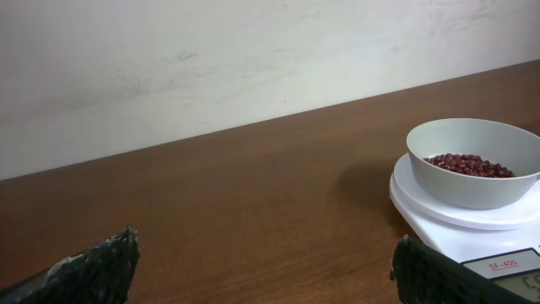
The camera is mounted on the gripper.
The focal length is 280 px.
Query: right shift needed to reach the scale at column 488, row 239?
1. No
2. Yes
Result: 2
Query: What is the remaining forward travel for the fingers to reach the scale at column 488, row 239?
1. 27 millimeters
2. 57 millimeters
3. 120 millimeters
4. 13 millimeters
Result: 3
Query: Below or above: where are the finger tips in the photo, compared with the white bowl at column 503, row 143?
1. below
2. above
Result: 1
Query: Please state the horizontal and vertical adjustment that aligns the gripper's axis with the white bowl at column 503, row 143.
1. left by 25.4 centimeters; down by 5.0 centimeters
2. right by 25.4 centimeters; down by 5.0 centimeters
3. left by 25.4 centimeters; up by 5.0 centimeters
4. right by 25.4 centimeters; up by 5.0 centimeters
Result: 2
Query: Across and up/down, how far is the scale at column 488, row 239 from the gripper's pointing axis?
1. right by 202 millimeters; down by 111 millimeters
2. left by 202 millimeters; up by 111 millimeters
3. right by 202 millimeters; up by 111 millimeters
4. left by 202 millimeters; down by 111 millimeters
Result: 1
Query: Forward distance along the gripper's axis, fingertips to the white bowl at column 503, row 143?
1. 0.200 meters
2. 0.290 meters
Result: 1
